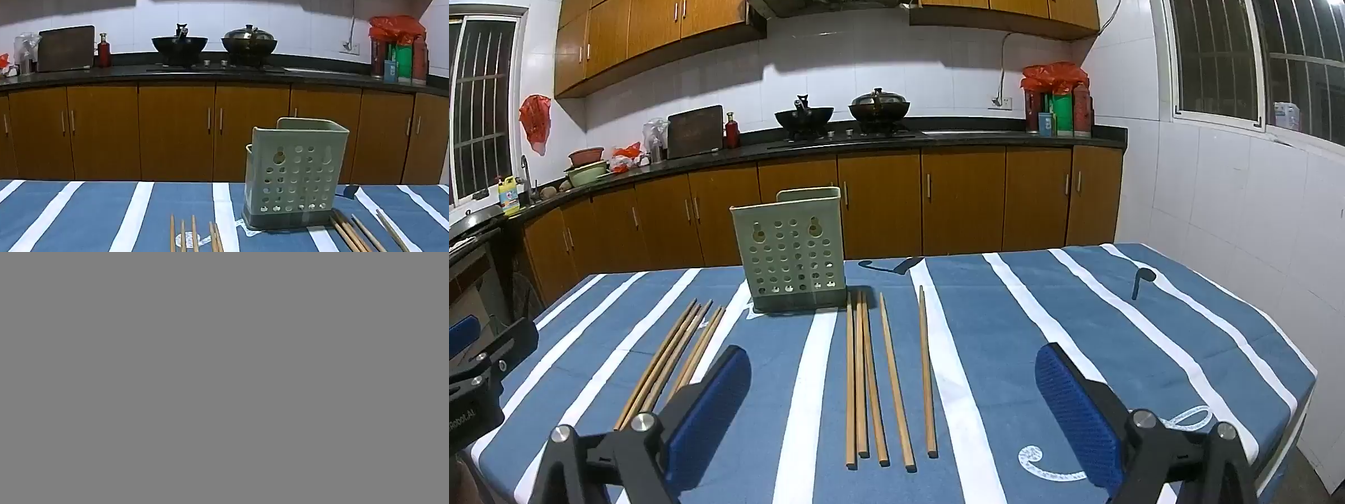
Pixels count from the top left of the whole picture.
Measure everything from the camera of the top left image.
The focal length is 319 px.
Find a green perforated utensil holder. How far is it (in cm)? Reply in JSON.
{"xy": [293, 173], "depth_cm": 40.6}
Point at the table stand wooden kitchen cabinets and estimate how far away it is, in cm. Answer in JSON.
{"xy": [132, 136], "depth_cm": 162.3}
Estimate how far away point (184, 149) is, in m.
1.65
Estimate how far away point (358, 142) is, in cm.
160.5
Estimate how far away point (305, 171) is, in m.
0.41
